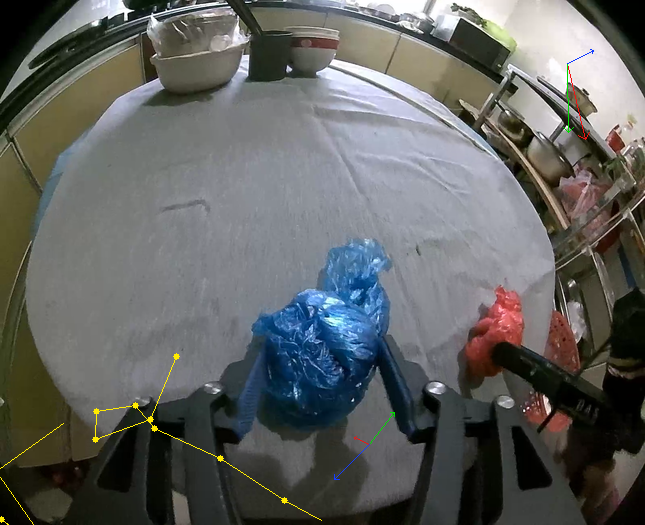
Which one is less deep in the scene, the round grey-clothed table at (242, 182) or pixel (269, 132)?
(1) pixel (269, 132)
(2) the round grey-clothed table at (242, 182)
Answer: 2
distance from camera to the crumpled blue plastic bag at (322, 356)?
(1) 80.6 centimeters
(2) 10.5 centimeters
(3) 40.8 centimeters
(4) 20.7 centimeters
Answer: 2
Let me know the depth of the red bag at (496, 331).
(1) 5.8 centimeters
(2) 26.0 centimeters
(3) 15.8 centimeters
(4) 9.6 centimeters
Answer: 3
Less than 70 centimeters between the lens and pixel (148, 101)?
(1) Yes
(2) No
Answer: 1
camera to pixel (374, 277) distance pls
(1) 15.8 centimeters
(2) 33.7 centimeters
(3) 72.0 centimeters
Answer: 1
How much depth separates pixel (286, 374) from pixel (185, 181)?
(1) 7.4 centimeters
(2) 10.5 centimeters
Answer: 2
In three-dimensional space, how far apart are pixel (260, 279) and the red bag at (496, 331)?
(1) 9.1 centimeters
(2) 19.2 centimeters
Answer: 2
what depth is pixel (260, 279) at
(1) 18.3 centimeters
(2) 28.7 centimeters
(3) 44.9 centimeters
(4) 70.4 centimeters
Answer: 1
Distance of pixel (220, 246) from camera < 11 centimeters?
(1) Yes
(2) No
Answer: 2
